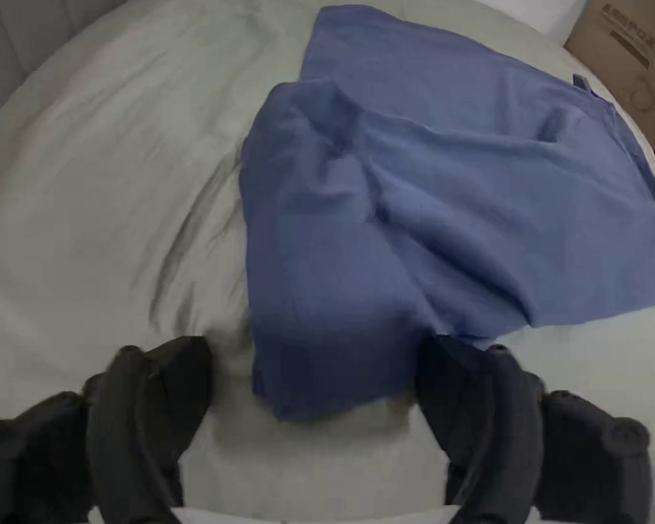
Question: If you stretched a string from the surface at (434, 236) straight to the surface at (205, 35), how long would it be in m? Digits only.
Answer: 0.283

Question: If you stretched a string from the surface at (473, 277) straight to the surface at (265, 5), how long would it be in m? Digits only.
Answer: 0.379

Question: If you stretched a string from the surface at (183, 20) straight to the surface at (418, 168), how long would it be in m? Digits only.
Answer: 0.337

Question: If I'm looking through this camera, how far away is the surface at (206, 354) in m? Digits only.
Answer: 0.098

